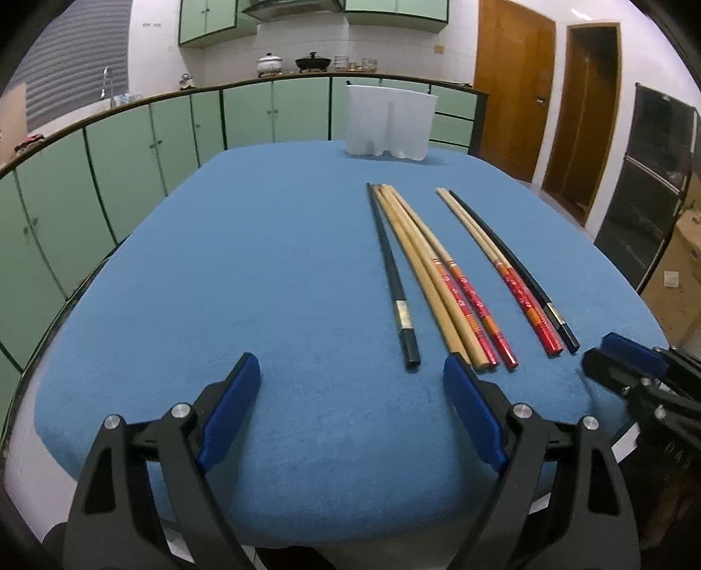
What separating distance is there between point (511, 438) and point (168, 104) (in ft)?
6.555

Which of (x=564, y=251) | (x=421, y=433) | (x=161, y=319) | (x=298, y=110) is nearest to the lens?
(x=421, y=433)

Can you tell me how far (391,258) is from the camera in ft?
0.613

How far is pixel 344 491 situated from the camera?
0.081 m

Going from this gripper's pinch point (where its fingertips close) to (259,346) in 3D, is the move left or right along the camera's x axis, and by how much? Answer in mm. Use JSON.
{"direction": "left", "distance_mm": 48}

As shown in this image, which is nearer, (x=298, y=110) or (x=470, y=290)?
(x=470, y=290)

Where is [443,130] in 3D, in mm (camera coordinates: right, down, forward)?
(704, -1218, 1747)

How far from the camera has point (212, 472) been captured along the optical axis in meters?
0.080

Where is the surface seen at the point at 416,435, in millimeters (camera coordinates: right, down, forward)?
(27, 63, 100)

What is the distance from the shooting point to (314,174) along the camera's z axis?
33.1 centimetres

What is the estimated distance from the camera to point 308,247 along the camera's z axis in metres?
0.200

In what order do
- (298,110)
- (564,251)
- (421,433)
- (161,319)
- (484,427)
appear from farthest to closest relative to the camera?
1. (298,110)
2. (564,251)
3. (161,319)
4. (421,433)
5. (484,427)

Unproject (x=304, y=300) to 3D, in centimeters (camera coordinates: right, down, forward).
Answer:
(-2.8, 0.8, 15.8)

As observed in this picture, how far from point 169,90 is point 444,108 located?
2.341 m

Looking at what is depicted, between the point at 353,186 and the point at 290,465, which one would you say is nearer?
the point at 290,465

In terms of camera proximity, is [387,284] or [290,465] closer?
[290,465]

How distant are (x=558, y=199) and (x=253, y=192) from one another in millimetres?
2961

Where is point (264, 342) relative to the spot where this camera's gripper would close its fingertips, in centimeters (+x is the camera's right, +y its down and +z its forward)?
(-4.6, -0.6, 0.3)

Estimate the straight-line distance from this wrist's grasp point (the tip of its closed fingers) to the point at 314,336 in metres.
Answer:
0.023

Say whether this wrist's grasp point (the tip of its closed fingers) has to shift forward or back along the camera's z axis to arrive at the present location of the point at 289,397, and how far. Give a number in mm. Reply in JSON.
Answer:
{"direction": "back", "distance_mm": 19}

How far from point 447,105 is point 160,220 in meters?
2.100

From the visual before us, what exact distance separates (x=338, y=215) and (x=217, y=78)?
3.017 meters

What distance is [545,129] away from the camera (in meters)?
1.921

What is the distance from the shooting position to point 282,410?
107 millimetres

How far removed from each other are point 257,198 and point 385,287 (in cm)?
18.6

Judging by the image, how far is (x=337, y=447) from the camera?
0.096 meters

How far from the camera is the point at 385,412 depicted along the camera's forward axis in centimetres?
10.8
